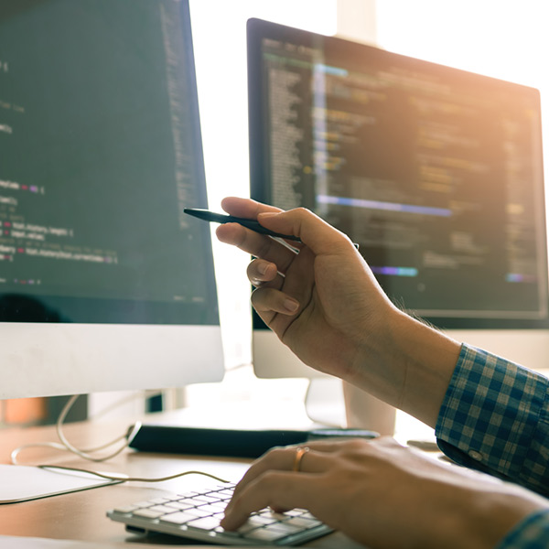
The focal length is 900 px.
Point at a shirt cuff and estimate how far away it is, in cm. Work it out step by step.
Position in the image: (489, 413)
Endpoints: (485, 471), (493, 355)
Span in the image = sqrt((493 - 485)^2 + (471 - 355)^2) = 116 px
Real span ≈ 10.1 cm
Distance = focal length * real span / span in the image = 900 * 10.1 / 116 = 78.4 cm
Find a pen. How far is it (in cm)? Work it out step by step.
Position in the image: (240, 220)
Endpoints: (183, 209), (359, 248)
Span in the image = sqrt((359 - 183)^2 + (248 - 209)^2) = 180 px
Real span ≈ 14.9 cm
Distance = focal length * real span / span in the image = 900 * 14.9 / 180 = 74.5 cm
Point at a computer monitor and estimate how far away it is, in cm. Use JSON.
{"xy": [407, 184], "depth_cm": 115.9}
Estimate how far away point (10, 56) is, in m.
0.769
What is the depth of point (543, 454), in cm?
76.7
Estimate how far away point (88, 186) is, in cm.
81.0
